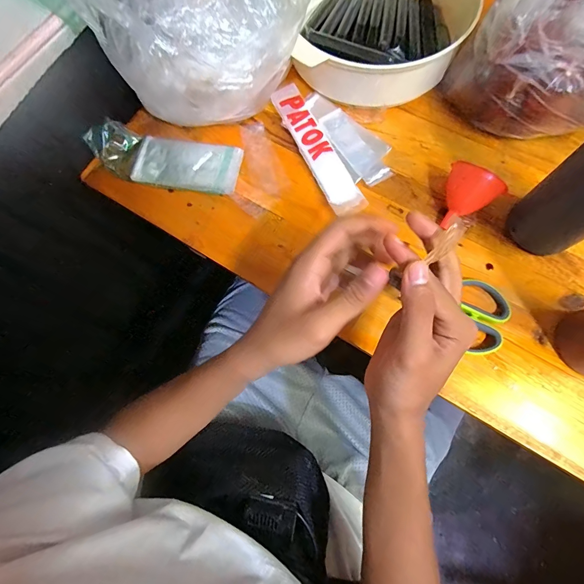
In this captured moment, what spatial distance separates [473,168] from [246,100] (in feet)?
0.84

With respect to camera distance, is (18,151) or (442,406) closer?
(18,151)

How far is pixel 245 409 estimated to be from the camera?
51.2 centimetres

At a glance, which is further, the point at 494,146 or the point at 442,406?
the point at 442,406

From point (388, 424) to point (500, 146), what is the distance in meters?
0.38

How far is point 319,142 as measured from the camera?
42.2 cm

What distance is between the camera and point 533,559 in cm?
90.4

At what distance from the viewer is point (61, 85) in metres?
0.35

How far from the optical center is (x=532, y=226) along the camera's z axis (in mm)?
362

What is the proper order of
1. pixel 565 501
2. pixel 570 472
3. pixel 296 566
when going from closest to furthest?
pixel 570 472, pixel 296 566, pixel 565 501

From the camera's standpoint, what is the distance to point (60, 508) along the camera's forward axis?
28.1cm

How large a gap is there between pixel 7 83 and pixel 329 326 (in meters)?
0.38

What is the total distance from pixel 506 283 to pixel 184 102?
39.1 cm

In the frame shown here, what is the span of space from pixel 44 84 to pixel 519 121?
0.52 m

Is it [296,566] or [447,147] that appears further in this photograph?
[447,147]

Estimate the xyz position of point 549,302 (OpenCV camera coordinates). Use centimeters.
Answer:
(27.9, 1.2, 36.9)

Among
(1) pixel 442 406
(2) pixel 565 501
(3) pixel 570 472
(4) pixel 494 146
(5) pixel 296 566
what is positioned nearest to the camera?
(3) pixel 570 472

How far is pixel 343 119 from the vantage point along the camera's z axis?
1.443ft

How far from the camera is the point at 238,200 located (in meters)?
0.42

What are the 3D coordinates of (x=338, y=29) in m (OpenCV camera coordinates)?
(0.064, -0.361, 0.469)

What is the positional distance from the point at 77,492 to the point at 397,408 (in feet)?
0.93

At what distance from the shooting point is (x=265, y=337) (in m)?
0.25

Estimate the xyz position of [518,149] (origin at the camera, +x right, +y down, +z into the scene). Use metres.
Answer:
(0.279, -0.176, 0.419)
